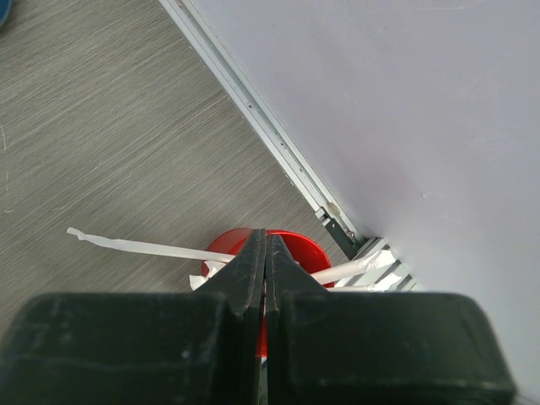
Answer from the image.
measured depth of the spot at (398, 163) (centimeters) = 35
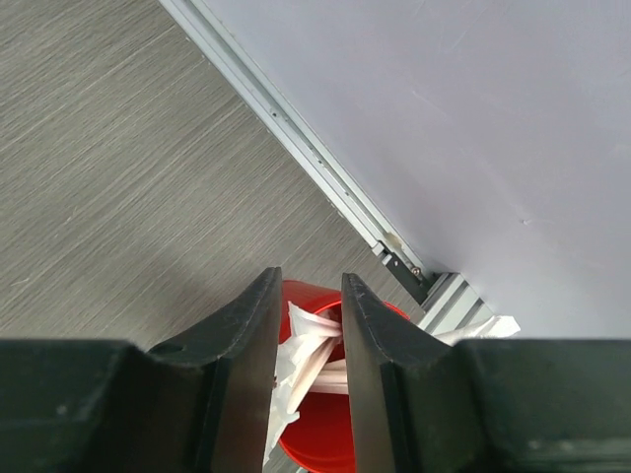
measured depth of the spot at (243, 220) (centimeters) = 36
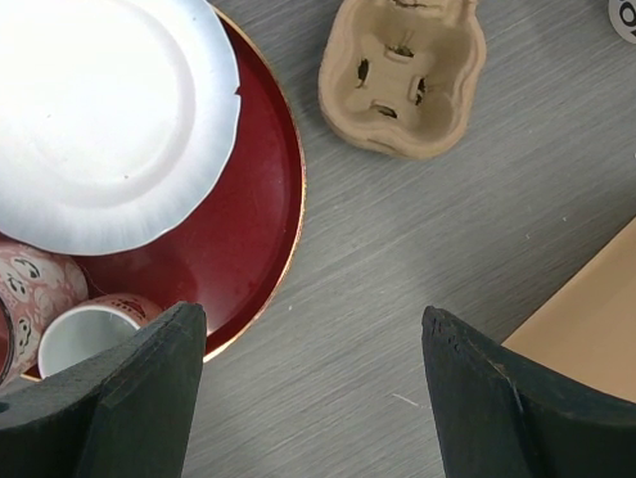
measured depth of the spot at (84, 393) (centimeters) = 8
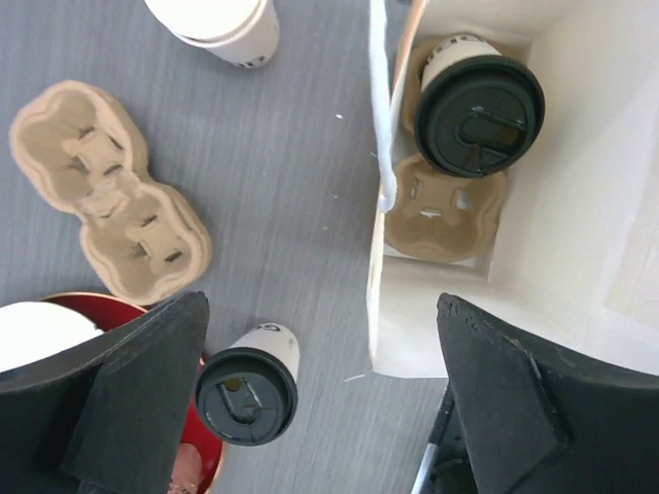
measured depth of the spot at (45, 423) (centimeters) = 6
